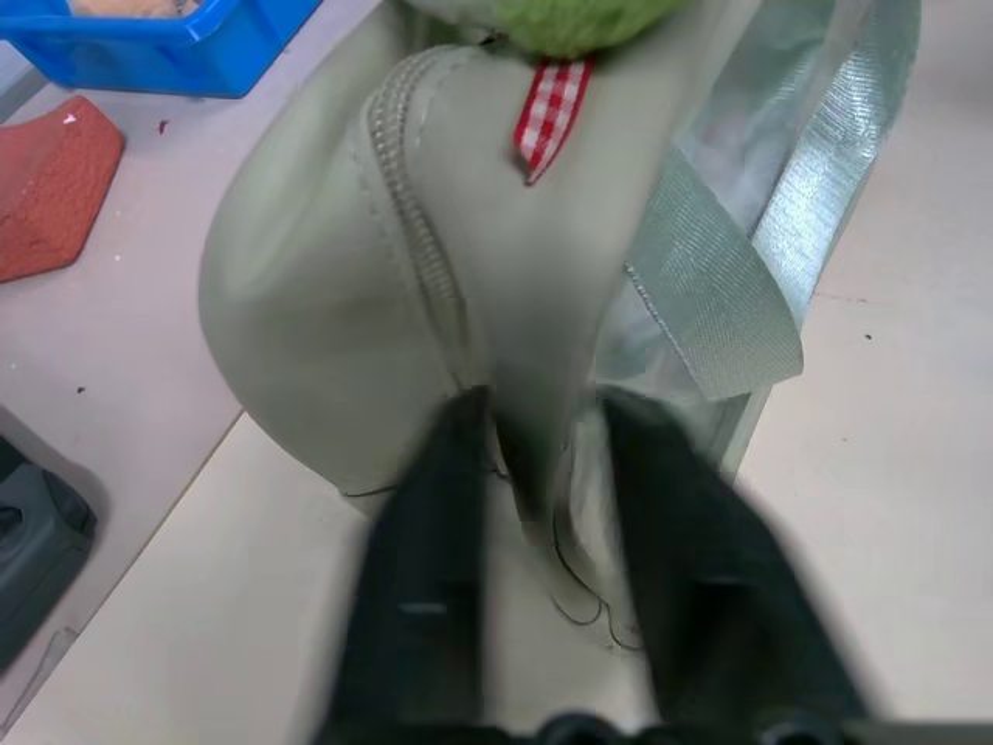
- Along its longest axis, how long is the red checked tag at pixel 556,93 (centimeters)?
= 1.6
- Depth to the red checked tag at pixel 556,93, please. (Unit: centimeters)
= 8.2
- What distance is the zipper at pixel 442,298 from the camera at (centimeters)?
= 9.9
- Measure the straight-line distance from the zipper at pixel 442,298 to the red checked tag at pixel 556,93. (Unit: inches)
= 1.4
